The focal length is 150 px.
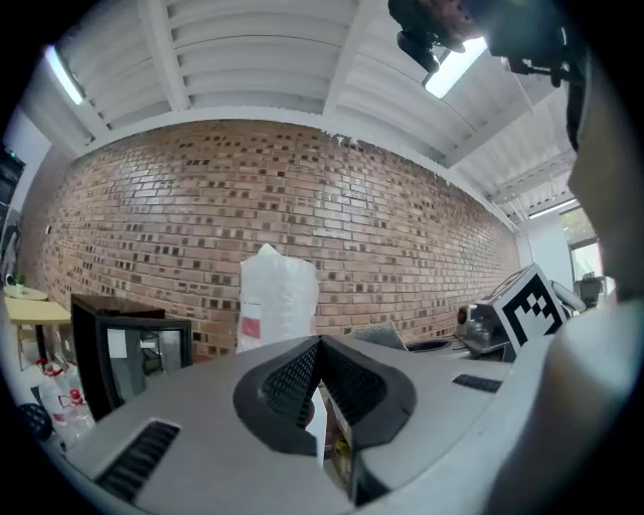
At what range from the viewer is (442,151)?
1114 mm

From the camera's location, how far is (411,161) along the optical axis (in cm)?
103.3

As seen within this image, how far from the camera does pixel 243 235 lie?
25.27 inches

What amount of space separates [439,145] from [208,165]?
187.6cm

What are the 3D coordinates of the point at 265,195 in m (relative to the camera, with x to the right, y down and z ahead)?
(-0.291, -0.289, 0.692)

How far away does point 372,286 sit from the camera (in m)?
0.77

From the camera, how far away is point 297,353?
76 mm

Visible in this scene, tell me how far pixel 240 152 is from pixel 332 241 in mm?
713

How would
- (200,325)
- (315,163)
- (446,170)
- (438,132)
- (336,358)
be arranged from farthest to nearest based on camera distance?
(446,170) → (438,132) → (315,163) → (200,325) → (336,358)

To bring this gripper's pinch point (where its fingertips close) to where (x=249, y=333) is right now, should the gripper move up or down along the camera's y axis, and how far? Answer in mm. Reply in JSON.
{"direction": "down", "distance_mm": 152}

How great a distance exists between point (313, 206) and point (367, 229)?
0.32 m

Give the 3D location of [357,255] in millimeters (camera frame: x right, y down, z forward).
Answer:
(173, 9, 774)

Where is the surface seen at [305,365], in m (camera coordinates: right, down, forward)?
(-0.012, 0.068, 0.080)

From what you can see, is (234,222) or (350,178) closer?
(234,222)

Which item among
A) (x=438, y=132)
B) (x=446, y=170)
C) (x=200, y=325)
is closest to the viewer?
(x=200, y=325)

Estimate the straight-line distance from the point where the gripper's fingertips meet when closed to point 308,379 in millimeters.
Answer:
44

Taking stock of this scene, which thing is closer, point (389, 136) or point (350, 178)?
point (350, 178)

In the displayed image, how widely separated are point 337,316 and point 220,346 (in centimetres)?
56.5

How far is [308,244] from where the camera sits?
71.5cm

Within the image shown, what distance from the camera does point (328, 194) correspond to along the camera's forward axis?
0.78 m

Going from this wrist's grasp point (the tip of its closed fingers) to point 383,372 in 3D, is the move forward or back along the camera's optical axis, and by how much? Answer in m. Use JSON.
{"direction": "back", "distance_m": 0.055}

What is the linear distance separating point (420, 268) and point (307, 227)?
2.461 feet

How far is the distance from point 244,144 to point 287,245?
0.66 m

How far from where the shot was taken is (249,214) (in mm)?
661

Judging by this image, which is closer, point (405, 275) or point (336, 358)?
point (336, 358)

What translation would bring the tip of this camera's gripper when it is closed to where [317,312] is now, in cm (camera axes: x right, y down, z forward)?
(-4.0, 21.7, 56.8)

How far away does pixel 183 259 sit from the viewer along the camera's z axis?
55.4cm
